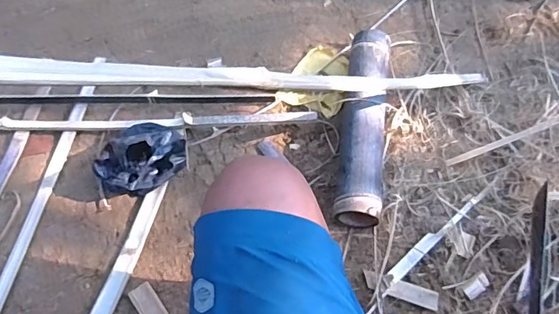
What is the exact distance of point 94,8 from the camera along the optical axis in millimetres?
1324

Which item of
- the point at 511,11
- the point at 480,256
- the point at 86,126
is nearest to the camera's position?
the point at 480,256

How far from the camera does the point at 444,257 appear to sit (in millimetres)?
907

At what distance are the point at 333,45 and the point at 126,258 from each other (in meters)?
0.725

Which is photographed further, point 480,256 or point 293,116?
point 293,116

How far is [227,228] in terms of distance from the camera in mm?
454

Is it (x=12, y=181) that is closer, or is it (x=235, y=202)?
(x=235, y=202)

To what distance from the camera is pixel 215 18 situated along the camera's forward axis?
4.225 feet

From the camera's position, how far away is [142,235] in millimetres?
967

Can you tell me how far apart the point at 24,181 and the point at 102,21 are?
0.512 meters

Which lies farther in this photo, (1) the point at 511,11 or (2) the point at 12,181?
(1) the point at 511,11

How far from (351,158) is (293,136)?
0.184 m

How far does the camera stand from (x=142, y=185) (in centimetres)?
97.3

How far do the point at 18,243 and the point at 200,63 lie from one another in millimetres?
600

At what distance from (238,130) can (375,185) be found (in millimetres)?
357

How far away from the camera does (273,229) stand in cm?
44.6

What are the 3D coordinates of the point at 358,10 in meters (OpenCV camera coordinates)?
(0.220, -0.407, 1.270)

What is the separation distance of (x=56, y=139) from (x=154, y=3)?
1.640 ft

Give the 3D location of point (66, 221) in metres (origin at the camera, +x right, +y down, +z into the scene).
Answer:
(-0.468, 0.142, 1.011)

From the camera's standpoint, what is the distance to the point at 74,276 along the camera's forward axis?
94.7 cm

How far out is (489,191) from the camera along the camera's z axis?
3.188 ft

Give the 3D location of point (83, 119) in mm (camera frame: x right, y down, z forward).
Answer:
(-488, -94, 1140)

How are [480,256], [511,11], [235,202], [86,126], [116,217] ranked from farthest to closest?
[511,11], [86,126], [116,217], [480,256], [235,202]
